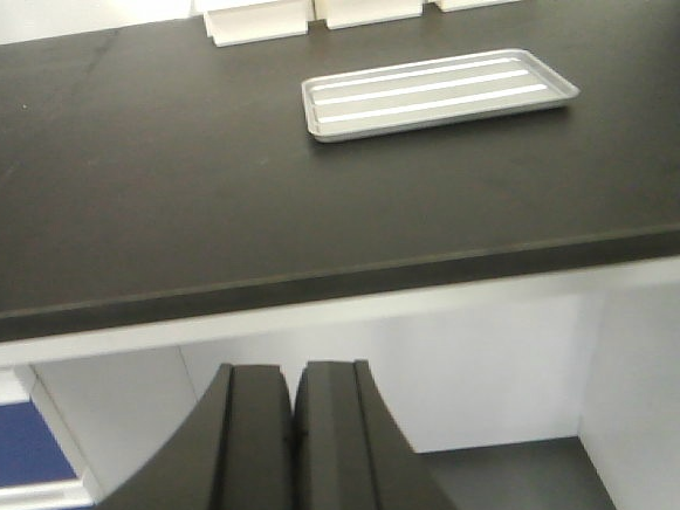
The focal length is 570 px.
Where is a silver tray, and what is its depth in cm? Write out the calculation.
Position in the image: (384, 100)
Endpoints: (306, 112), (557, 73)
Size in pixels = √((557 - 306)² + (112 - 73)²) = 254 px
Real size ≈ 24.0 cm
Distance from the camera = focal length × real size / size in pixels = 570 × 24.0 / 254 = 53.9 cm
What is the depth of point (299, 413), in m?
0.107
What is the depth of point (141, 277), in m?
0.394
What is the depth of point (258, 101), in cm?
63.6
